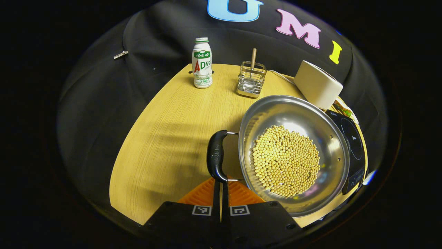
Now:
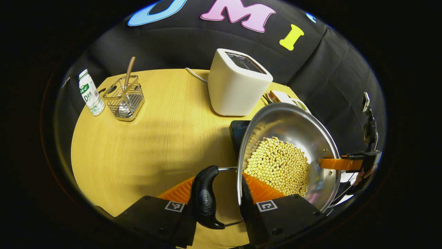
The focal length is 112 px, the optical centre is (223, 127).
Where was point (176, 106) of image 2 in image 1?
hidden
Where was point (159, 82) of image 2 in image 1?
hidden
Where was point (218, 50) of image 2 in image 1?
[307, 62]
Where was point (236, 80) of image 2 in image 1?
[329, 85]
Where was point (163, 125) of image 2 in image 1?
hidden
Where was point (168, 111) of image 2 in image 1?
hidden
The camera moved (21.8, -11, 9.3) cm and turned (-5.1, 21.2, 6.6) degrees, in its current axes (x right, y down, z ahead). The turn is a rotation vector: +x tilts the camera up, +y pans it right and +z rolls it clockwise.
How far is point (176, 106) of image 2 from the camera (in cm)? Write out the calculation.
In image 1: hidden, so can't triangulate
Depth by eye ≈ 30.6 cm
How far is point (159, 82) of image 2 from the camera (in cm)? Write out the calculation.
In image 1: hidden, so can't triangulate
Depth by eye ≈ 35.1 cm
